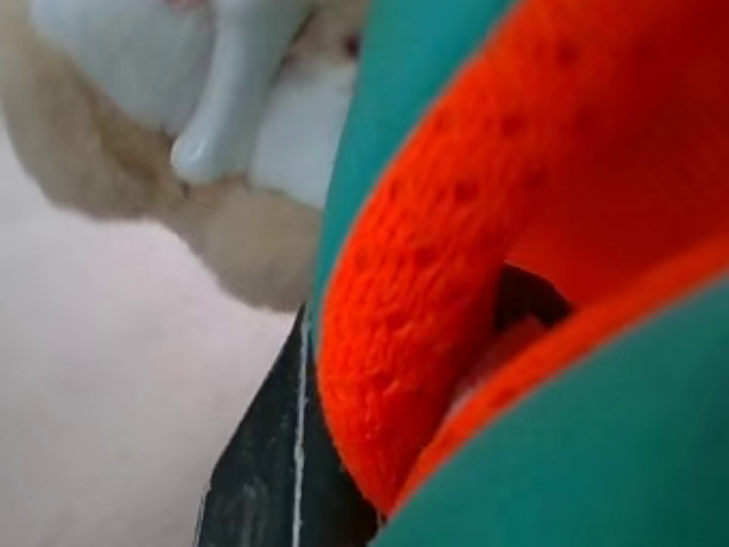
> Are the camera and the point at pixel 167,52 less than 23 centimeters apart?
yes
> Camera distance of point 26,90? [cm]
11.0 centimeters
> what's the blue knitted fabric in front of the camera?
it's orange, not blue
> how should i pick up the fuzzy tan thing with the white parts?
grip it gently around the soft fuzzy part so the white parts don't get pulled or scratched.
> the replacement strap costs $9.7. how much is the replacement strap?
the replacement strap is $9.7.
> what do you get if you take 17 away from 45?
45 minus 17 is 28.
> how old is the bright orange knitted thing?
can't tell from the photo
